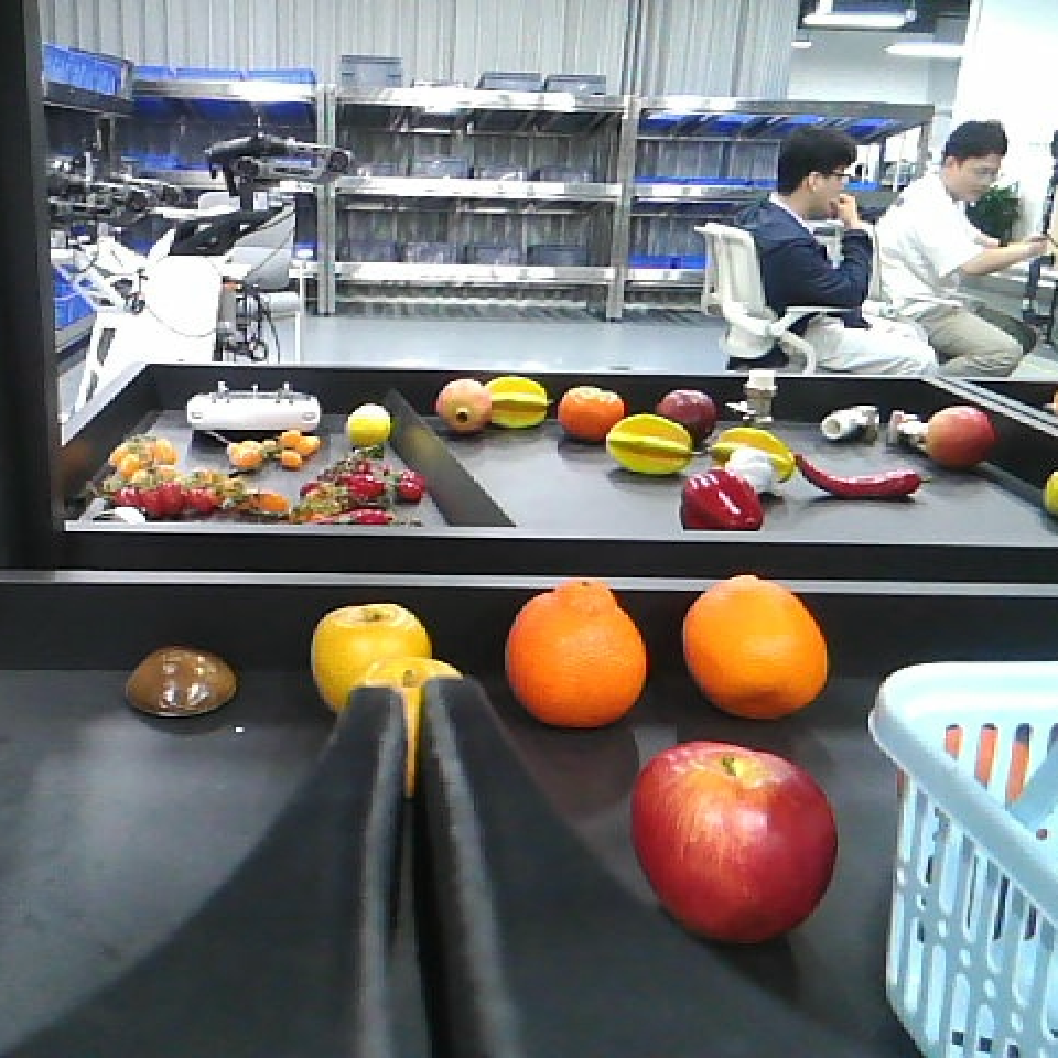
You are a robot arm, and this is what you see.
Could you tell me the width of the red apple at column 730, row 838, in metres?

About 0.096 m, judging by the image.

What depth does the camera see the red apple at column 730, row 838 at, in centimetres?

Roughly 51.4 cm from the viewpoint.

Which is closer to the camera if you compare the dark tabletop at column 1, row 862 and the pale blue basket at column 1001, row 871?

That's the pale blue basket.

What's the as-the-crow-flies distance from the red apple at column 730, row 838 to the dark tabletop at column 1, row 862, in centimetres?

Roughly 37.5 cm.

